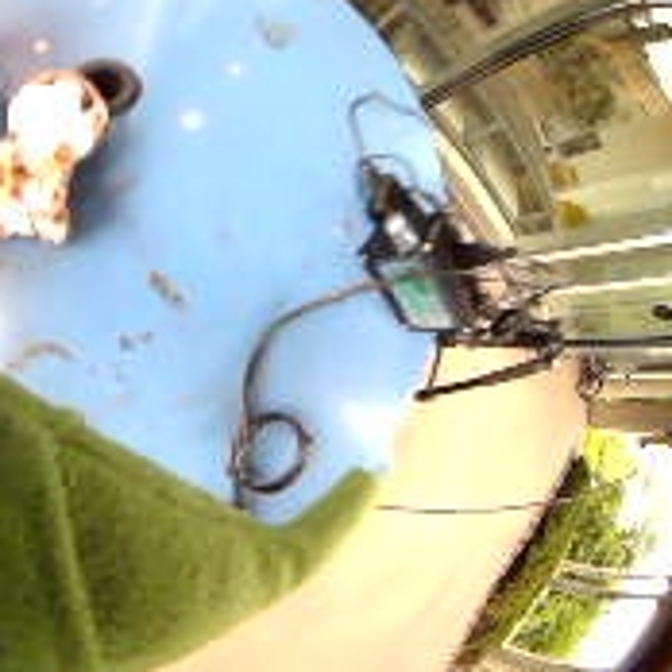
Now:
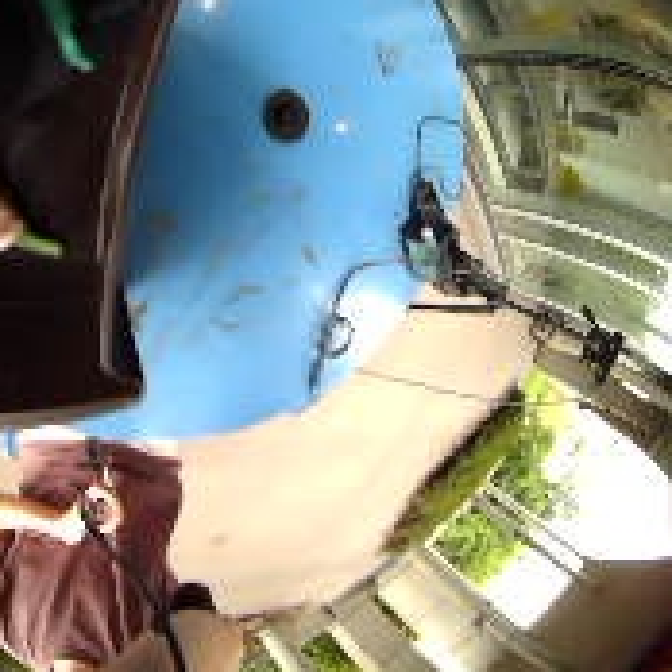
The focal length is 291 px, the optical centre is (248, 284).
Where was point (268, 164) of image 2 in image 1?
hidden
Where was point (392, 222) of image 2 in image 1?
[339, 239]
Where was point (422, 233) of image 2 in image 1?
[397, 247]
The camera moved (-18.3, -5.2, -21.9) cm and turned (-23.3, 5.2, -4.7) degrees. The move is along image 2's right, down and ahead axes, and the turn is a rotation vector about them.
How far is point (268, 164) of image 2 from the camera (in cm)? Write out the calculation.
Match in image 1: hidden, so can't triangulate
Depth ≈ 35.9 cm
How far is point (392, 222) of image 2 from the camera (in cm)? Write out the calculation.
Match in image 1: (339, 239)
Lens distortion: too large to triangulate
Depth ≈ 50.6 cm
